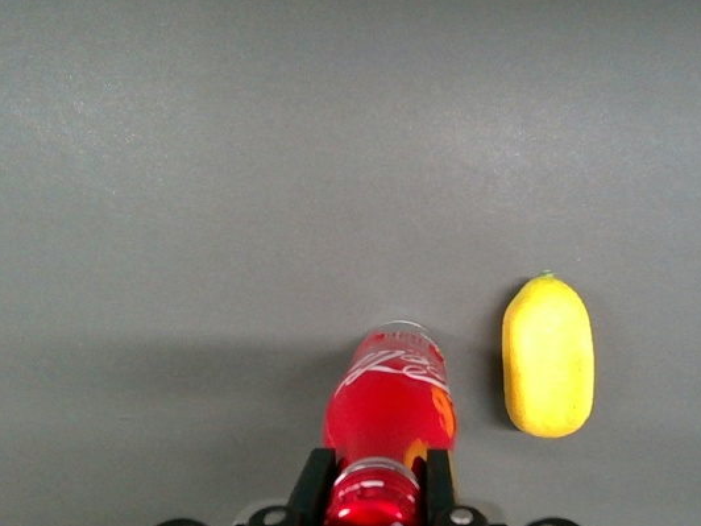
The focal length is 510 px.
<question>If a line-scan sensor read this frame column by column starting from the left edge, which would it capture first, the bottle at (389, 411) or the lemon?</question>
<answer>the bottle</answer>
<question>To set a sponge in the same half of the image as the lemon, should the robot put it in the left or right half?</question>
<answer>right</answer>
